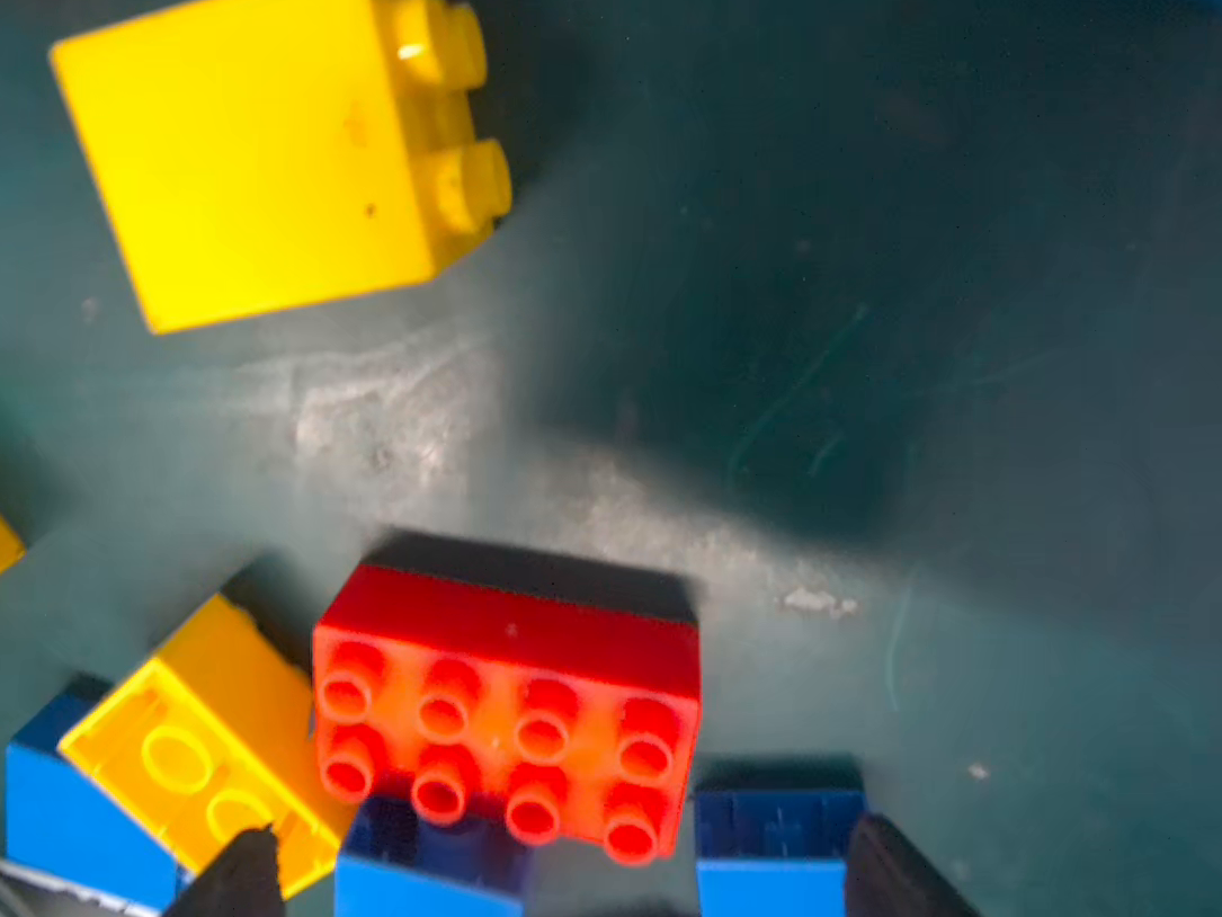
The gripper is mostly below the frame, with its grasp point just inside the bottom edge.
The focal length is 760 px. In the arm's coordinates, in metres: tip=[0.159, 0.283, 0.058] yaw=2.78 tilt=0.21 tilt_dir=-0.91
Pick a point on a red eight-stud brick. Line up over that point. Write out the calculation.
Red eight-stud brick: at (508, 712)
Going straight down, the gripper lands at: (566, 718)
Offset right in the picture ≈ -0.009 m
Offset up in the picture ≈ -0.004 m
Picture right, in the arm's axes = (cos(yaw), sin(yaw)) = (cos(2.78), sin(2.78)) = (-0.935, 0.354)
Picture up, in the arm's axes = (-sin(yaw), cos(yaw)) = (-0.354, -0.935)
Move = offset right * picture right + offset up * picture up = -0.009 * (-0.935, 0.354) + (-0.004) * (-0.354, -0.935) = (0.010, 0.001) m
Target = tip + move = (0.159, 0.283) + (0.010, 0.001) = (0.169, 0.284) m
Distance to move = sqrt(0.010^2 + 0.001^2) = 0.010 m
Lined up to begin with (within 0.02 m)? 0.010 < 0.02, so yes
